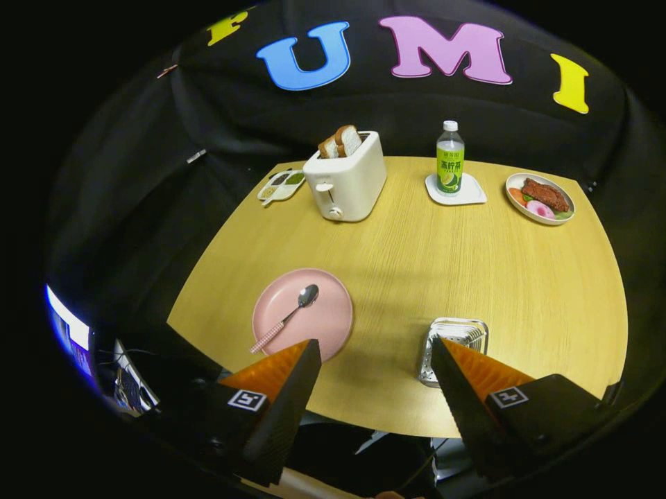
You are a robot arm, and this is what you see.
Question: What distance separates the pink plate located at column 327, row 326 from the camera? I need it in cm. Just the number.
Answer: 35.2

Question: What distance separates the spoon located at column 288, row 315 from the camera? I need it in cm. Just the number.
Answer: 38.3

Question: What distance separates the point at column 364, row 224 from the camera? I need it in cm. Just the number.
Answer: 49.8

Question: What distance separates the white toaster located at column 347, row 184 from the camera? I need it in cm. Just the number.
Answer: 42.1

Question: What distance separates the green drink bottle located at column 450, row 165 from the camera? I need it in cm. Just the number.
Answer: 39.7

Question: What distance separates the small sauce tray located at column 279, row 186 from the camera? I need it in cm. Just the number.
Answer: 72.9

